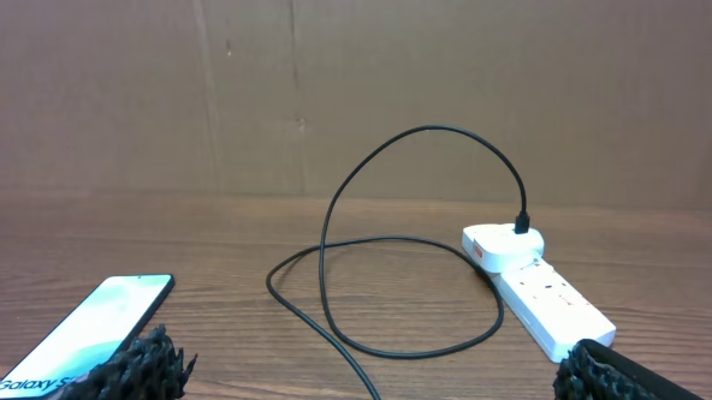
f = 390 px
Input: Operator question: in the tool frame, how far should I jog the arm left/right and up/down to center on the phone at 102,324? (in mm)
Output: left 258 mm and down 170 mm
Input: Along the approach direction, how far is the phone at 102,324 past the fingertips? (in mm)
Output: approx. 208 mm
